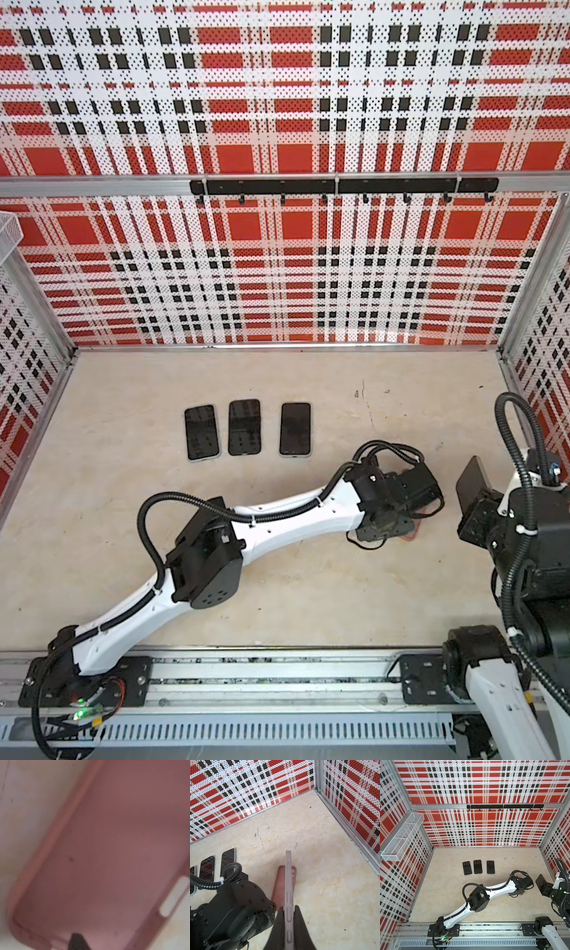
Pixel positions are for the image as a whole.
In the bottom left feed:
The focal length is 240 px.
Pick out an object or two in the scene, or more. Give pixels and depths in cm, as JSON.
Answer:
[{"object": "pink phone case", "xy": [146, 807], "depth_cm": 12.5}]

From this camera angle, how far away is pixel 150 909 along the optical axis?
0.143m

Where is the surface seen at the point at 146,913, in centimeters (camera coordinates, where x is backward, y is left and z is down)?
(-14.3, -2.4, 2.7)

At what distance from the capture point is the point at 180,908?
15.6cm

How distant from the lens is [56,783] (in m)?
0.101

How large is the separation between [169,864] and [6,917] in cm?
8.6

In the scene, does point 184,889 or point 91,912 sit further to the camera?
point 184,889

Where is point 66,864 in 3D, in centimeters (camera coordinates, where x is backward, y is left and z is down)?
(-11.3, 1.4, 0.4)

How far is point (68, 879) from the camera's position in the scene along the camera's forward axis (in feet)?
0.378

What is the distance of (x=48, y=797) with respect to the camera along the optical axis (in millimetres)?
101

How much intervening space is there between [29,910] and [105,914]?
3.9cm

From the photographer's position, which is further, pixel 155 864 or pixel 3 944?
pixel 155 864

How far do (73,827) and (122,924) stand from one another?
0.057 m

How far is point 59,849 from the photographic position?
10.9 centimetres

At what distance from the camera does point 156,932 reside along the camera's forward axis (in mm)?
143

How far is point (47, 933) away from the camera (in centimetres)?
11.9
